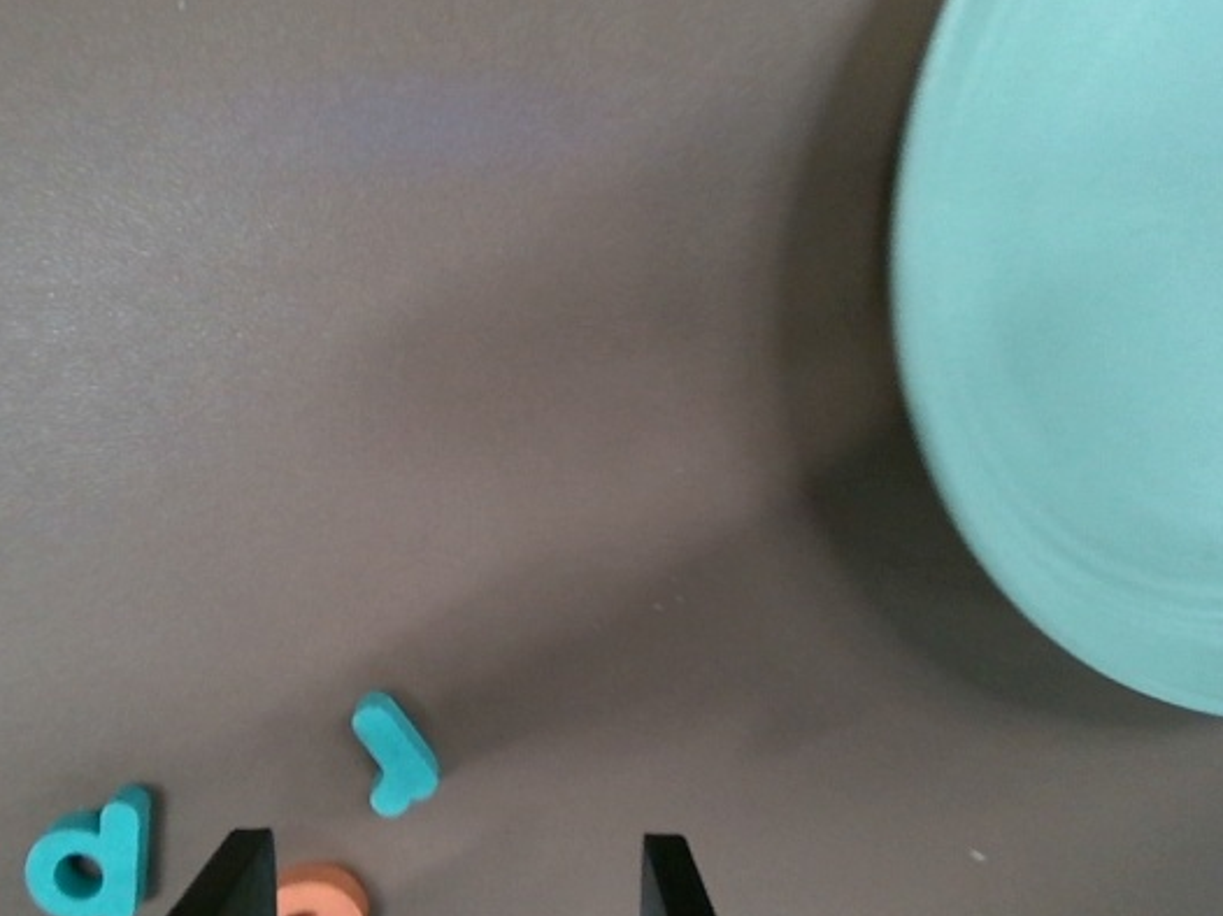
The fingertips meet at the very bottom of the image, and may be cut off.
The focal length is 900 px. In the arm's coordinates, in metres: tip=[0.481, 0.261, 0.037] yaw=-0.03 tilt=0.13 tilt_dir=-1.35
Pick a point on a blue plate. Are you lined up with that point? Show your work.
Blue plate: at (1080, 263)
Spot straight below the gripper: (468, 762)
Gap right in the picture ~ 0.125 m
Gap up in the picture ~ 0.108 m
Picture right, in the arm's axes = (cos(yaw), sin(yaw)) = (cos(-0.03), sin(-0.03)) = (1.000, -0.030)
Picture up, in the arm's axes = (-sin(yaw), cos(yaw)) = (0.030, 1.000)
Move = gap right * picture right + gap up * picture up = 0.125 * (1.000, -0.030) + 0.108 * (0.030, 1.000) = (0.128, 0.104) m
Goal = tip + move = (0.481, 0.261) + (0.128, 0.104) = (0.609, 0.365) m
Length of the move = sqrt(0.128**2 + 0.104**2) = 0.165 m
Lined up (within 0.02 m)? 0.165 >= 0.02, so no
